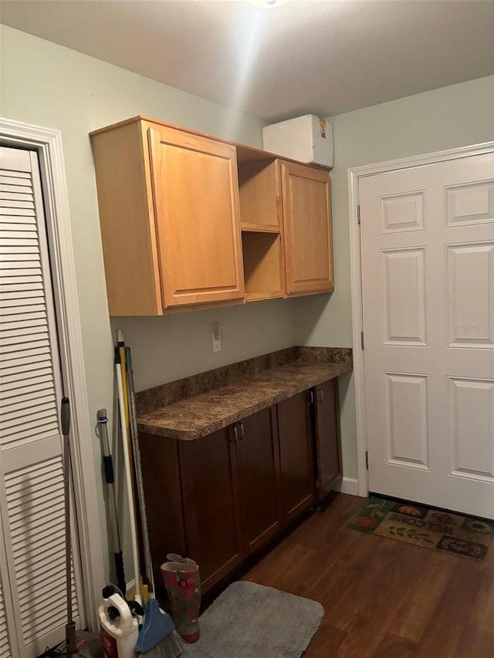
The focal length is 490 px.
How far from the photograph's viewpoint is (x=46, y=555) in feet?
6.70

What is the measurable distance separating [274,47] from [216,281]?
1036 mm

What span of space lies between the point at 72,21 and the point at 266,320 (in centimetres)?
196

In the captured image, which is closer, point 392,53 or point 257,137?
point 392,53

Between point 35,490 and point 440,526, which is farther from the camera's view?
point 440,526

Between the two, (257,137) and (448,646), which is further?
(257,137)

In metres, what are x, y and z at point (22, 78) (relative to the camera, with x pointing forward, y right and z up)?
(1.87, -0.85, 0.95)

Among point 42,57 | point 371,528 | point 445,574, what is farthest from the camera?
point 371,528

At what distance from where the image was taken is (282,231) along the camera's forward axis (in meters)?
2.81

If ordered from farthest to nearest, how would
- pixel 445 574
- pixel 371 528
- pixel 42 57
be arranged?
pixel 371 528
pixel 445 574
pixel 42 57

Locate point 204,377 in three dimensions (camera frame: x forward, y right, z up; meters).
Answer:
(2.73, -0.23, -0.27)

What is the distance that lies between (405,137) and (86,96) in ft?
5.98

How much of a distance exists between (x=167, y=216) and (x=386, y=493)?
233cm

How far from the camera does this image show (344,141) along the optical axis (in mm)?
3146

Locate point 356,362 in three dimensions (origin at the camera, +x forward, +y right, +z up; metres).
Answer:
(3.26, 0.72, -0.22)

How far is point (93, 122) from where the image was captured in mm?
2135

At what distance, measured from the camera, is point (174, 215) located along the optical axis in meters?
2.09

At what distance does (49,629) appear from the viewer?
6.79 feet

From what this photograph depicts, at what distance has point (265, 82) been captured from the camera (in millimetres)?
2506

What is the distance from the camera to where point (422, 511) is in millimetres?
3080

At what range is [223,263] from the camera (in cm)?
235

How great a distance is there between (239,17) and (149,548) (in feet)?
7.21

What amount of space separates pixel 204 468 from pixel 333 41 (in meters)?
1.94
